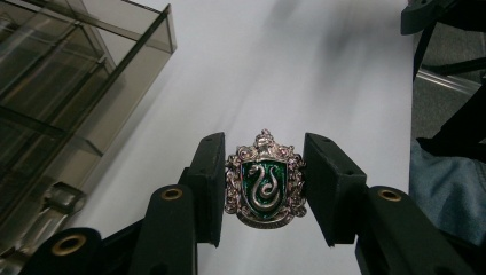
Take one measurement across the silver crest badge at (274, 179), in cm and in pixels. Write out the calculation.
Actual size ≈ 2.6 cm
Opposite edges: (226, 179), (302, 179)
Size in the image = 302 − 226 = 76 px
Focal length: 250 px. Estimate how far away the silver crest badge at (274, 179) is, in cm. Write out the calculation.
Depth = focal length × actual size / size in the image = 250 × 2.6 / 76 = 8.6 cm
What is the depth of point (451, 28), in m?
1.361
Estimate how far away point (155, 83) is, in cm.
22.7
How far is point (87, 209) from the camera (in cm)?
17.4
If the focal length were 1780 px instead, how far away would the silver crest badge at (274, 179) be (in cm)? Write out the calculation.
Depth = focal length × actual size / size in the image = 1780 × 2.6 / 76 = 60.9 cm
